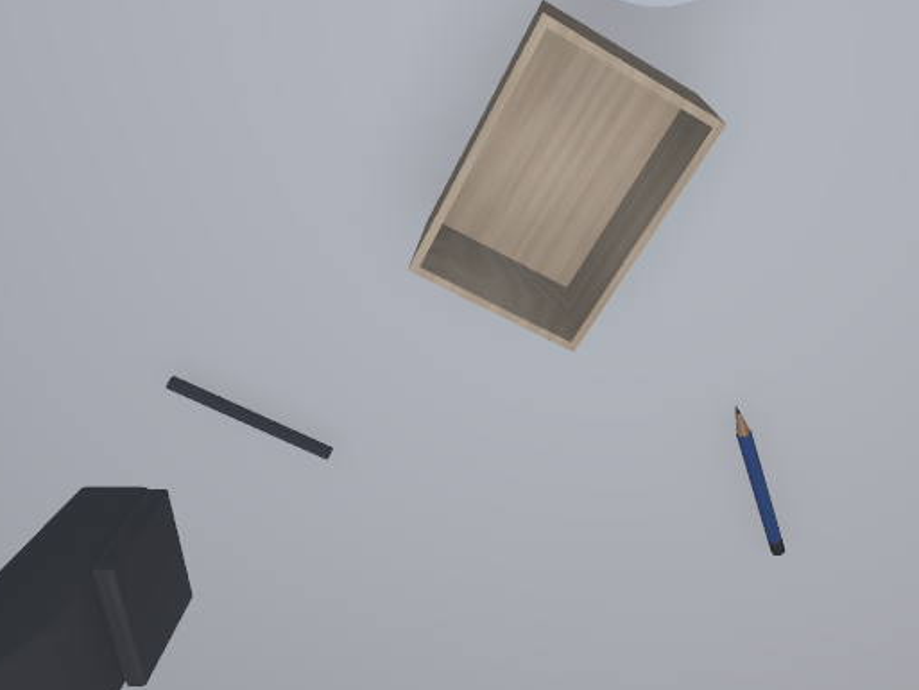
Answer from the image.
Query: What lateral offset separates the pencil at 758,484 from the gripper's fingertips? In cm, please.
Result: 10.5 centimetres to the right
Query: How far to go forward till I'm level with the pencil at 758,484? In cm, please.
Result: 22.2 centimetres
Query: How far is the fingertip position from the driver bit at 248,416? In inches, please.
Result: 11.6 inches
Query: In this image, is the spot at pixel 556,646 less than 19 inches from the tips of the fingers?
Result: Yep
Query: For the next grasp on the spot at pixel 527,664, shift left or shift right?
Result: Left
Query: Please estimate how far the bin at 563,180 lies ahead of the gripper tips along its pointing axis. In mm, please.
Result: 223 millimetres
